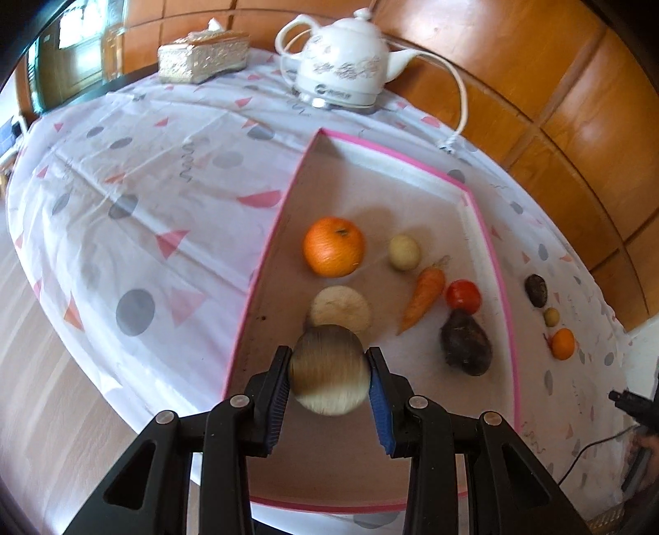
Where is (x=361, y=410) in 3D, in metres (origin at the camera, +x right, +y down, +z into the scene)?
(0.019, 0.071, 0.132)

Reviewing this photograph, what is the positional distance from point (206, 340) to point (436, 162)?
0.335 metres

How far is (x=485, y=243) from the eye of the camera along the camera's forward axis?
8.25 inches

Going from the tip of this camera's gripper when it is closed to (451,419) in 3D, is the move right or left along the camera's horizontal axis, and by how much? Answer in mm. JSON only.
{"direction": "right", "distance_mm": 42}

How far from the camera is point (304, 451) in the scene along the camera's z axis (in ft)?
0.370

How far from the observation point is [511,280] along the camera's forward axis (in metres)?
0.247

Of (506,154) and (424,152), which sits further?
(506,154)

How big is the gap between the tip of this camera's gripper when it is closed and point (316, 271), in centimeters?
5.2

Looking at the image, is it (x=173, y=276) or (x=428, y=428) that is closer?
(x=428, y=428)

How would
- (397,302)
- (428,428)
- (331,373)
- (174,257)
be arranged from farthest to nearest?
1. (397,302)
2. (174,257)
3. (331,373)
4. (428,428)

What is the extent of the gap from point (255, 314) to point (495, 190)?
1.262 ft

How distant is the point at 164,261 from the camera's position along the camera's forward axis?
143 mm

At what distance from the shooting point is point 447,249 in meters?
0.222

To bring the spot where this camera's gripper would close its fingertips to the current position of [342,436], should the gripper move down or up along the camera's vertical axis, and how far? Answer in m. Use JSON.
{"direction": "down", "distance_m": 0.047}

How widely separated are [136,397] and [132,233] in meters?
0.117

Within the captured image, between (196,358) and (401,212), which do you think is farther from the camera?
(401,212)

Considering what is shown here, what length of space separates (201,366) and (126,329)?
5.7 centimetres

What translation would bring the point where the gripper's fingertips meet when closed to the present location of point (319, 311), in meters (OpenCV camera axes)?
(-0.004, -0.022, -0.001)

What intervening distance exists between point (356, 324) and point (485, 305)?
139 millimetres

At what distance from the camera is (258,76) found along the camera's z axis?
35.5cm

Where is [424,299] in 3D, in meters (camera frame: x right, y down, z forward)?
(0.067, 0.009, 0.167)

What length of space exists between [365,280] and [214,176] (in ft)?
0.524

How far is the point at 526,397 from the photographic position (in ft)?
0.563

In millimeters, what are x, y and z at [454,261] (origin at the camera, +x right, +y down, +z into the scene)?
(118, -23, 216)

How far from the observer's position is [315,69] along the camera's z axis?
0.278 meters

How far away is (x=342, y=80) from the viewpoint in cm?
28.5

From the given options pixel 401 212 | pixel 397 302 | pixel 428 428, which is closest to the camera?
pixel 428 428
